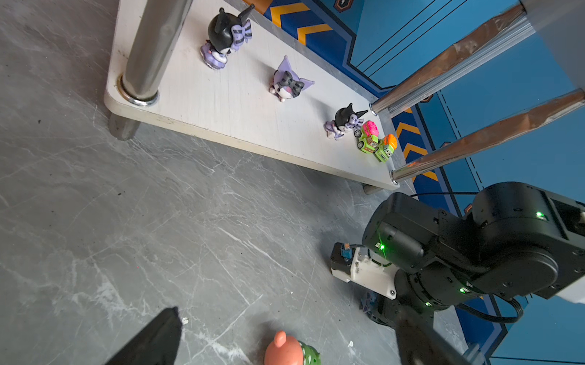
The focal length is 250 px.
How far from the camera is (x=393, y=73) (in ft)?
2.609

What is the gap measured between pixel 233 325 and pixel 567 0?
48.5cm

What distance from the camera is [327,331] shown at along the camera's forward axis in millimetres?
337

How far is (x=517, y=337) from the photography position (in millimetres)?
632

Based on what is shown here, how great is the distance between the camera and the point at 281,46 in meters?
0.382

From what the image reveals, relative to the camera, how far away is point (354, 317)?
38.2 cm

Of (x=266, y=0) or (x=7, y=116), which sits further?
(x=266, y=0)

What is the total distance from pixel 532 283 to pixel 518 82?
74.2 cm

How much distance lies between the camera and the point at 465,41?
436 millimetres

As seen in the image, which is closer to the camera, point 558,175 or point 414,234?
point 414,234

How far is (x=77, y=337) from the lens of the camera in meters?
0.176

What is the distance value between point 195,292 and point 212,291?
0.018m

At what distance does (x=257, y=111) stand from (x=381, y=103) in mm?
353

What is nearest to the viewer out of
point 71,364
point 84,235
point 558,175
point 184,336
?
point 71,364

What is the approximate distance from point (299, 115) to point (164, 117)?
18.9 centimetres

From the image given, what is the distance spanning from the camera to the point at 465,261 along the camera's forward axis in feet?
0.758

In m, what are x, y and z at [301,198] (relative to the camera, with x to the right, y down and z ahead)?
(0.014, 0.024, 0.392)

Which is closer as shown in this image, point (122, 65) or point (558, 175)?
point (122, 65)

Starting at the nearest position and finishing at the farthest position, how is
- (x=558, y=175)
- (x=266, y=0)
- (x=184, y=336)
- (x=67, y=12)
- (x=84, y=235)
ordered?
1. (x=84, y=235)
2. (x=184, y=336)
3. (x=67, y=12)
4. (x=266, y=0)
5. (x=558, y=175)

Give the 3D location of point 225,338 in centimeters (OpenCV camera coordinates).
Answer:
(-6.7, 14.6, 24.5)

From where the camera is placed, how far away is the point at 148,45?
0.162m

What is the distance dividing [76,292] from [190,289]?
86mm

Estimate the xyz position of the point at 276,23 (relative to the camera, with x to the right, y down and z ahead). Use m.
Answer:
(-0.038, -0.348, 0.571)
